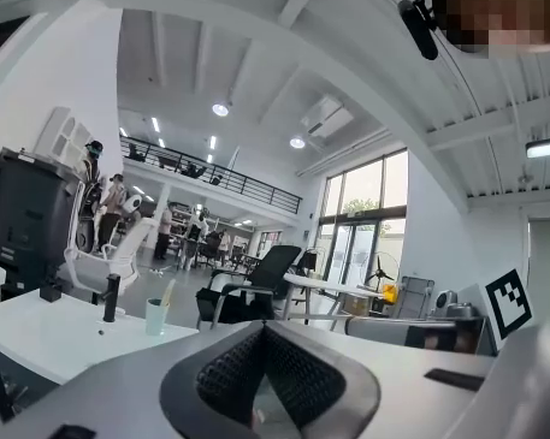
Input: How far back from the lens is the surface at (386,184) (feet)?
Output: 14.6 ft
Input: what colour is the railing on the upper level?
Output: the railing is black.
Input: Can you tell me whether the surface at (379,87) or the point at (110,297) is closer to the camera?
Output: the point at (110,297)
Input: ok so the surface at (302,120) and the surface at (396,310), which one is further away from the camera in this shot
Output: the surface at (302,120)
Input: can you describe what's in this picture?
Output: it's a wide-angle view of a big, bright workspace with desks, chairs, a few people in the background, tall windows and a railed upper level.
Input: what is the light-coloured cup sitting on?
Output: a white table
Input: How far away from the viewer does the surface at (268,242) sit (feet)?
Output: 21.8 ft
